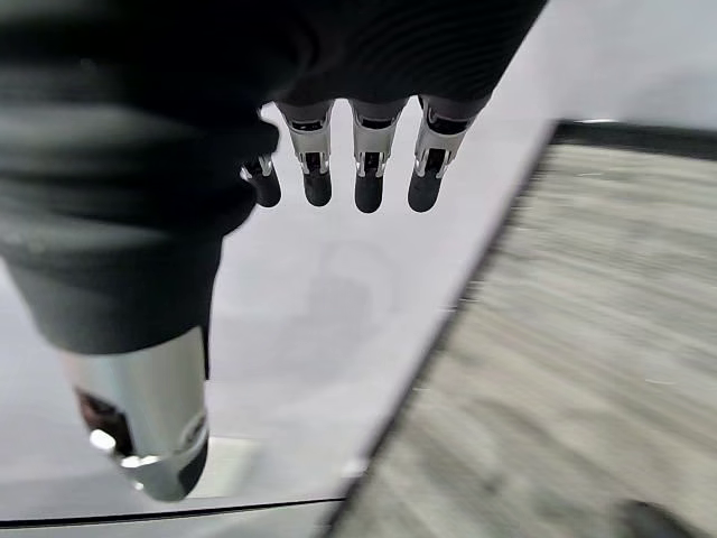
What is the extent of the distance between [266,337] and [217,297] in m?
0.091

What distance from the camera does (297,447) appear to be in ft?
1.885

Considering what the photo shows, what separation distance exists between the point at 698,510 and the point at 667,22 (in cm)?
64.7

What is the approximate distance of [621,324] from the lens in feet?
1.900

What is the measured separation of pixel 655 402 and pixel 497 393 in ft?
0.722

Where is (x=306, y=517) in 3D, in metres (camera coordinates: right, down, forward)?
(-0.063, 0.430, 0.661)

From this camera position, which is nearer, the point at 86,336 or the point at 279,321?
the point at 86,336

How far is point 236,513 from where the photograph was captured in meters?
0.547

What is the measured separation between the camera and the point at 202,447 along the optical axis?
0.290 ft

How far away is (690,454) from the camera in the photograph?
0.474 m

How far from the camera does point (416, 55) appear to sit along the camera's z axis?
0.225ft

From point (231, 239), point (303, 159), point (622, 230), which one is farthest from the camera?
point (622, 230)

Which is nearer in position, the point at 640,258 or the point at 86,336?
the point at 86,336

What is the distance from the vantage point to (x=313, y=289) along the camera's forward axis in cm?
47.8

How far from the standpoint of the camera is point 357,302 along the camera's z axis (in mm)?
538

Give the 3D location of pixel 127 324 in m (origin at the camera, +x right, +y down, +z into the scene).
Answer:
(-0.036, 0.007, 0.061)

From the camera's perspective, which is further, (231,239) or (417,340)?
(417,340)

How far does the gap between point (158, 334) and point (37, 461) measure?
0.418 meters

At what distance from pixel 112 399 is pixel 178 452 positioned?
0.070 feet

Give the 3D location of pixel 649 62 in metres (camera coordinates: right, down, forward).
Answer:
(0.460, -0.333, 0.521)

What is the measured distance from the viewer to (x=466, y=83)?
0.083m

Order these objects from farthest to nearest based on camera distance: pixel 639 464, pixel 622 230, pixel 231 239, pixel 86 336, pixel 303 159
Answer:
pixel 622 230 > pixel 639 464 > pixel 231 239 > pixel 303 159 > pixel 86 336

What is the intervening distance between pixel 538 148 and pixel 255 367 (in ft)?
2.176
